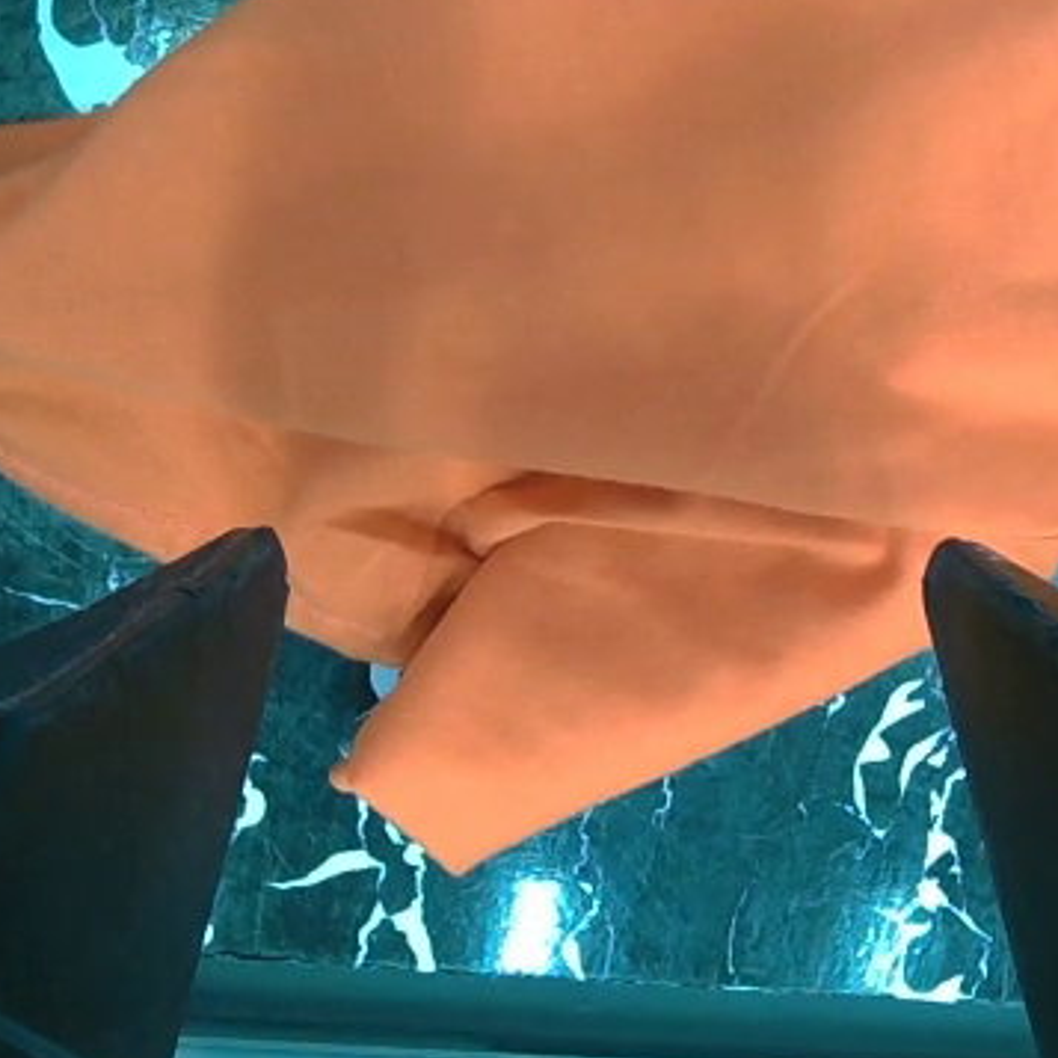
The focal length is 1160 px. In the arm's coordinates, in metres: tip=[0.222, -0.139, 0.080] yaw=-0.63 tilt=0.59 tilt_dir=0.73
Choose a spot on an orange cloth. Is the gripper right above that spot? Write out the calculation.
Orange cloth: pixel (810, 158)
Going straight down, the gripper lands at: (576, 473)
Error right in the image: about 0.031 m
Error up in the image: about 0.050 m
Image right, in the arm's axes = (cos(yaw), sin(yaw)) = (cos(-0.63), sin(-0.63)) = (0.808, -0.589)
Image up, in the arm's axes = (-sin(yaw), cos(yaw)) = (0.589, 0.808)
Move = error right * image right + error up * image up = 0.031 * (0.808, -0.589) + 0.050 * (0.589, 0.808) = (0.054, 0.022) m
Goal = tip + move = (0.222, -0.139) + (0.054, 0.022) = (0.276, -0.117) m
Length of the move = sqrt(0.054^2 + 0.022^2) = 0.058 m
Lined up (within 0.02 m)? 0.058 >= 0.02, so no
